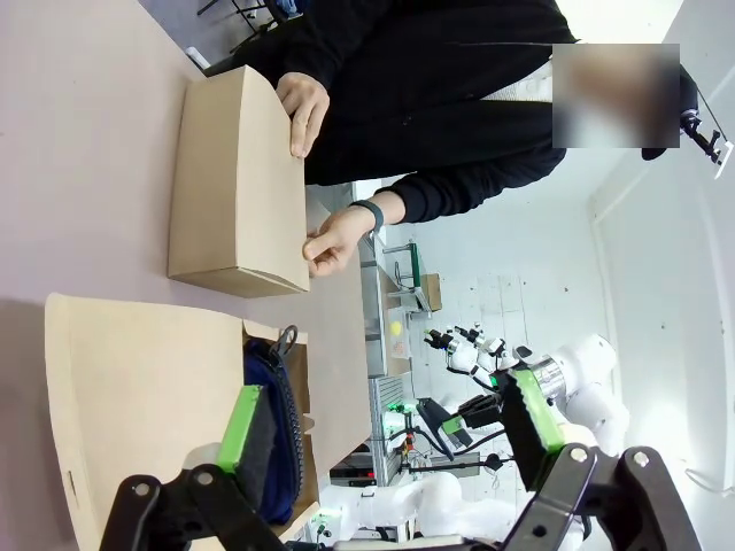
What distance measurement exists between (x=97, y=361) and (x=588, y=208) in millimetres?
4235

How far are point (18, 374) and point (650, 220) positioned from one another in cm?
362.2

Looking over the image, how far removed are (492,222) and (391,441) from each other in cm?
244.1

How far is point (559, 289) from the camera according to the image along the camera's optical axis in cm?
355.0

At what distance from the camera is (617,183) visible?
319.3cm

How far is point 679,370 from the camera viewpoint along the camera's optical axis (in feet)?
7.916

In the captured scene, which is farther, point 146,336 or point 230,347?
point 230,347

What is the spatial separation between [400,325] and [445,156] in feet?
5.706

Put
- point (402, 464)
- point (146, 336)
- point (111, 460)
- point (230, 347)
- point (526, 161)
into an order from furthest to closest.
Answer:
point (402, 464) → point (526, 161) → point (230, 347) → point (146, 336) → point (111, 460)

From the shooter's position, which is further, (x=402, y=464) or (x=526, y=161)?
(x=402, y=464)

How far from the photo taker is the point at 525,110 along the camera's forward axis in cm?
65.8

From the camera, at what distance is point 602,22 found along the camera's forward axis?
201.1 cm

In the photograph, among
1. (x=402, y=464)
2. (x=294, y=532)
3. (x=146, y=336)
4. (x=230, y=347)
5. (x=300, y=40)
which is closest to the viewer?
(x=146, y=336)

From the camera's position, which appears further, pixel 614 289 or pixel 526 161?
pixel 614 289

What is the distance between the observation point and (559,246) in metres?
3.635

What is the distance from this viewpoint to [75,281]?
11.04 inches

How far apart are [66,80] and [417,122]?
0.565m

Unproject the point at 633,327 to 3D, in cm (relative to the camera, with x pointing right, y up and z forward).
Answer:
(226.5, -39.2, 304.0)

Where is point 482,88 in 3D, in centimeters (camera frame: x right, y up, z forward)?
(19.6, 32.8, 63.9)

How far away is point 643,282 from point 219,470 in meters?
3.635

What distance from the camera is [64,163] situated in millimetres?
269

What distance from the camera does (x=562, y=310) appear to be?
3499 millimetres

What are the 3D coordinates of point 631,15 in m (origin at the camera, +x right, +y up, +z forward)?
(1.698, 1.716, 1.895)
